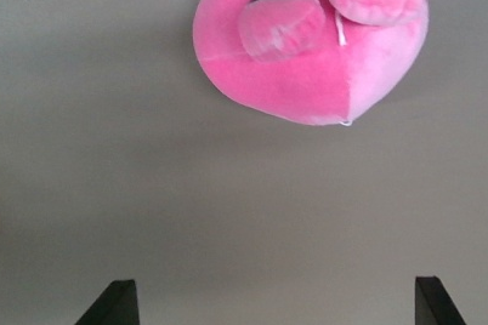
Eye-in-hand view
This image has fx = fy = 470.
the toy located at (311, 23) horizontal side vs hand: Right.
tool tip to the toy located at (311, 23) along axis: 106 millimeters.
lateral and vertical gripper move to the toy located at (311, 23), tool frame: 14 millimeters to the right, 99 millimeters up.
